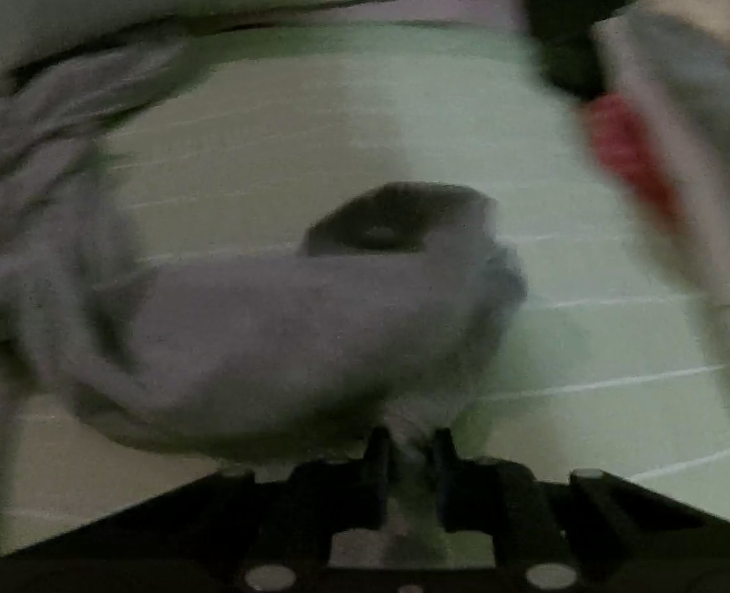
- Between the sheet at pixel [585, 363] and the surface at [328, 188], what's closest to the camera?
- The sheet at pixel [585, 363]
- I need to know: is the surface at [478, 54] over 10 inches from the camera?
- Yes
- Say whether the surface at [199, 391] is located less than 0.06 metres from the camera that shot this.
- No
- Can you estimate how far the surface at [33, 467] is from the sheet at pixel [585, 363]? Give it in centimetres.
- 24.3 centimetres
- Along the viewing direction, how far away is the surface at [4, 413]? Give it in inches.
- 6.5 inches
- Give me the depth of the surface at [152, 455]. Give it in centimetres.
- 15.6 centimetres
